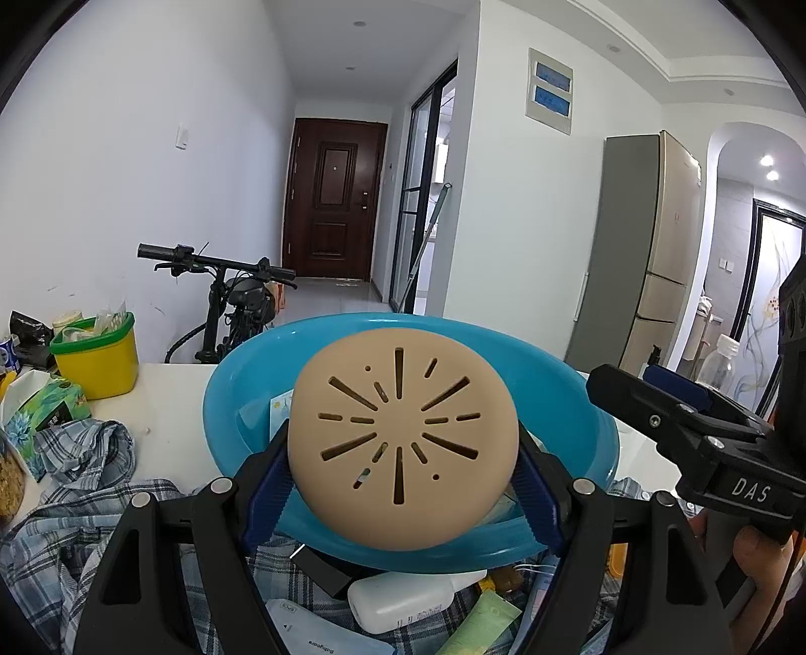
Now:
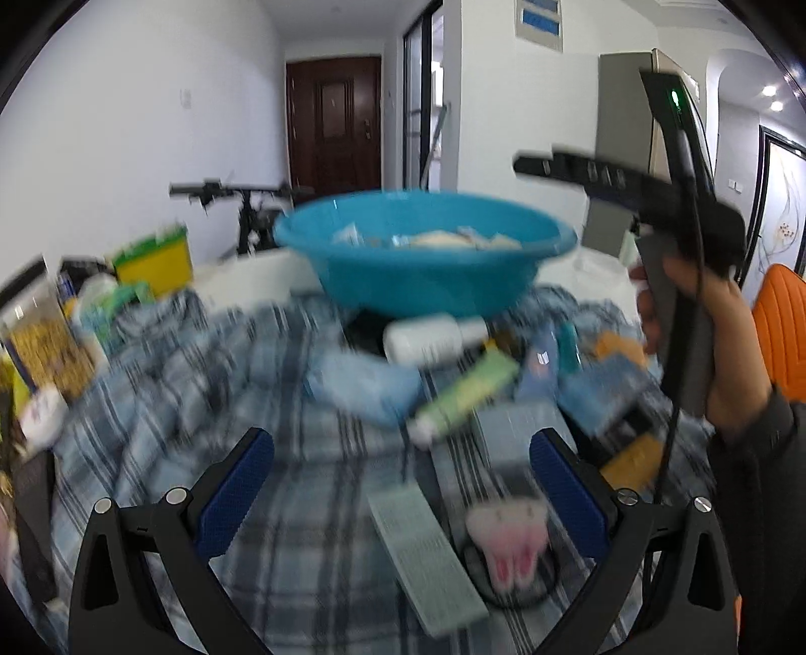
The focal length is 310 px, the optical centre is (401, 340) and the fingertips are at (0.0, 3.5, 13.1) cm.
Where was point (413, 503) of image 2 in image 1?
out of view
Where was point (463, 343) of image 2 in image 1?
[454, 596]
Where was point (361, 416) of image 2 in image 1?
out of view
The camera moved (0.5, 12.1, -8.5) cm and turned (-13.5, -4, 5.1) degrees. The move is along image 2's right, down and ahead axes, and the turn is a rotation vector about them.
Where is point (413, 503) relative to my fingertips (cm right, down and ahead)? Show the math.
Same point in image 1: out of view, so can't triangulate
Depth by eye ≈ 14.0 cm
Right of the camera ≈ 0.6 cm
Down from the camera ≈ 8.1 cm
Offset = (right, down, depth) - fingertips = (0.6, 8.1, 14.0) - (0.0, 3.5, 13.1) = (0.6, 4.6, 0.9) cm
Is that point where the fingertips would close? no
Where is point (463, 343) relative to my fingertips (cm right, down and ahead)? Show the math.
Same point in image 1: (454, 596)
Lens distortion: too large to triangulate
Depth by eye ≈ 26.5 cm
Right of the camera = (x - centre x) * depth / focal length = (463 - 401) * 26.5 / 310 = 5.3 cm
Down from the camera = (y - centre y) * depth / focal length = (343 - 340) * 26.5 / 310 = 0.3 cm
Offset = (right, down, depth) - fingertips = (5.3, 0.3, 26.5) - (0.0, 3.5, 13.1) = (5.3, -3.2, 13.4) cm
Is that point where the fingertips would close? no
